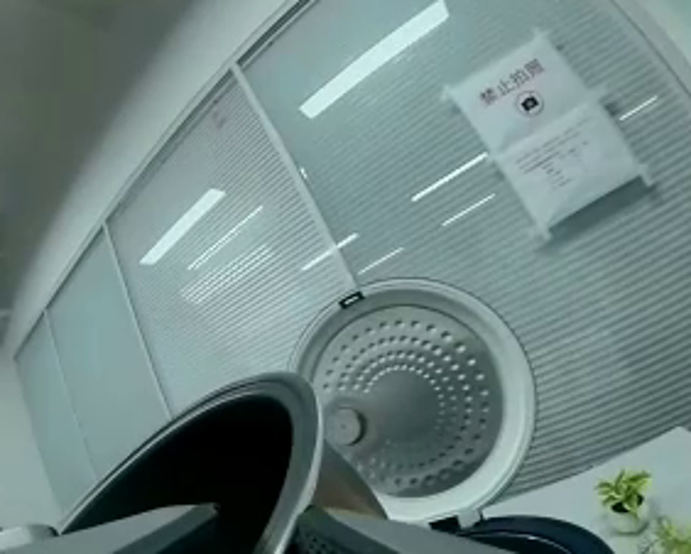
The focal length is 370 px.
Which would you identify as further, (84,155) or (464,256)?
(84,155)

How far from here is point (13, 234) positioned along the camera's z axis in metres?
2.35

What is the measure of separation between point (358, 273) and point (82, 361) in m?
1.89

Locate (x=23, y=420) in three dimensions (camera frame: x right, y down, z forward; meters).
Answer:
(-2.793, 1.225, 2.298)

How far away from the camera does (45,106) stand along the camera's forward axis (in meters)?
1.97

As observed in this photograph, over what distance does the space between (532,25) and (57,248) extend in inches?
105.74

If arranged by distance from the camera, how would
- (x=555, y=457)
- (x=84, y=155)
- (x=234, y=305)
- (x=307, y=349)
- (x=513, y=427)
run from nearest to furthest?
(x=513, y=427) < (x=307, y=349) < (x=555, y=457) < (x=234, y=305) < (x=84, y=155)

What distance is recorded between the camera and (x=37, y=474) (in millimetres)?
2166

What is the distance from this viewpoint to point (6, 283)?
2.47 meters

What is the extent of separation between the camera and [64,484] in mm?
2077

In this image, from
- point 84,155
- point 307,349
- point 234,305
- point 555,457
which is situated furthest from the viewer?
point 84,155

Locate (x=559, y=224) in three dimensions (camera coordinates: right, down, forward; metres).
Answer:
(0.554, -0.142, 0.940)

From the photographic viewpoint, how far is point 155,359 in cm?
155.2

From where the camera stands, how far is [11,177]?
2142mm

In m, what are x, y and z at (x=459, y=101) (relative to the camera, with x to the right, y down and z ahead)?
(0.331, -0.491, 1.030)

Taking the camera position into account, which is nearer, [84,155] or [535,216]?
[535,216]

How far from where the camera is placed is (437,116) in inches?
41.91

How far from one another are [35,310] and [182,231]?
181.7cm

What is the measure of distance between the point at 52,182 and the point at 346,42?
2170mm

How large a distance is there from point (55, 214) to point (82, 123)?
655 mm

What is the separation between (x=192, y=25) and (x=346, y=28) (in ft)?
2.71

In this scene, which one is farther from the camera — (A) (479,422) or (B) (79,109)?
(B) (79,109)

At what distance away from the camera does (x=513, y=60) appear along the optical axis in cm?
96.6
